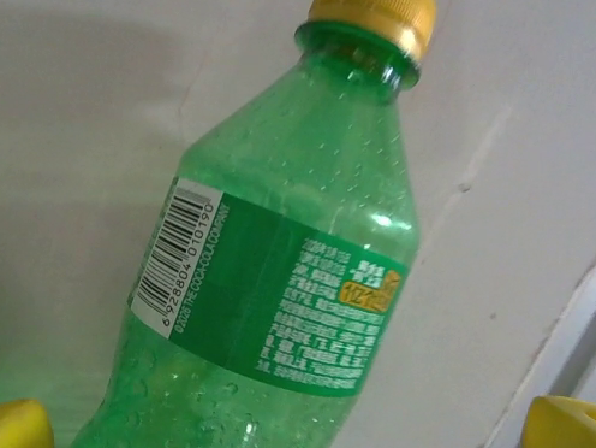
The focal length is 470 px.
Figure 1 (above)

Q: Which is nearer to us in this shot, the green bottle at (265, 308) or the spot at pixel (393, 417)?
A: Pretty sure it's the green bottle at (265, 308).
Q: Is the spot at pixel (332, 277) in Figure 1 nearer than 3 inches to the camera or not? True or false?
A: false
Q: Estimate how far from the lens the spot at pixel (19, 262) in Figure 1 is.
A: The spot at pixel (19, 262) in Figure 1 sits about 5.4 inches away.
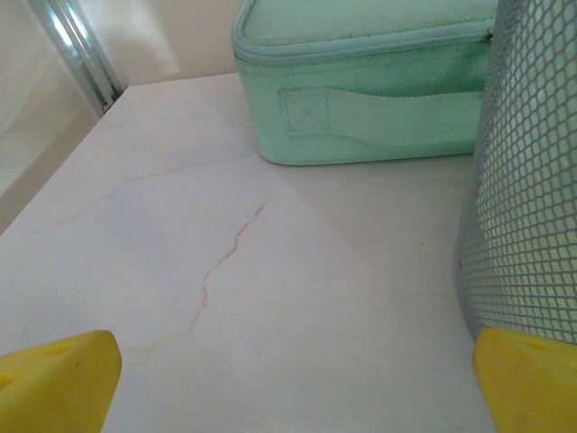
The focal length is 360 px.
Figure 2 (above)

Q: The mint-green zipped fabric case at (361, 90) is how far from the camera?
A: 8.3 inches.
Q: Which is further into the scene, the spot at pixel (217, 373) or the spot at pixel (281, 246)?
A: The spot at pixel (281, 246), by depth.
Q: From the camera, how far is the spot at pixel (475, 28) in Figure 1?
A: It's about 6.0 inches away.
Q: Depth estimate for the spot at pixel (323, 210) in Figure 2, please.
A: Somewhere near 9.1 inches.
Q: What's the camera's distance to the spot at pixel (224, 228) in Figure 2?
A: Looks like 9.2 inches.
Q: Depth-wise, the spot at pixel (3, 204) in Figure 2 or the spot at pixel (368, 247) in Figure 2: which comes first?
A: The spot at pixel (368, 247) in Figure 2.
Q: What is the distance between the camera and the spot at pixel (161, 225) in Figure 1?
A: 4.1 inches.
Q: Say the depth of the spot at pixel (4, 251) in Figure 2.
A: Around 10.1 inches.
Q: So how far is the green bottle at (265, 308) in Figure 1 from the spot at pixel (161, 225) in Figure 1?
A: Best guess: 1.3 inches.
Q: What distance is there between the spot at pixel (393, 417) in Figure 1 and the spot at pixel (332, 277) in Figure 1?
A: The distance is about 3.3 inches.
